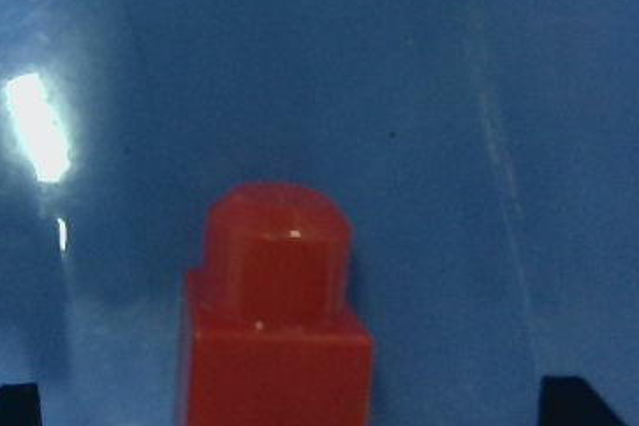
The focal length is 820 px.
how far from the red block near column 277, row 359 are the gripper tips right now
That's about 2.5 centimeters.
